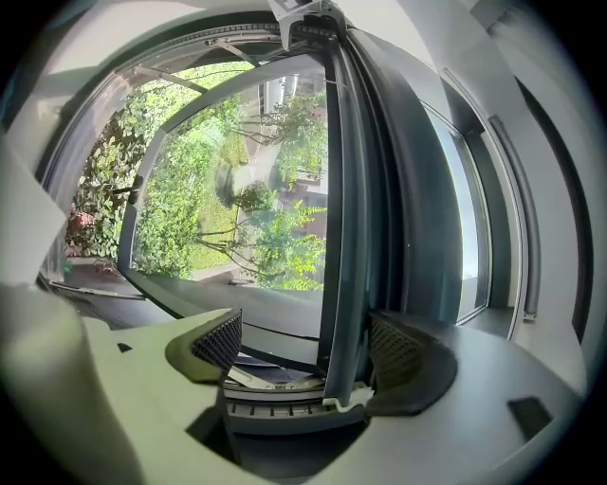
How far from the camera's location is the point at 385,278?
90mm

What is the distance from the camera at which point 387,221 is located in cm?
9.5
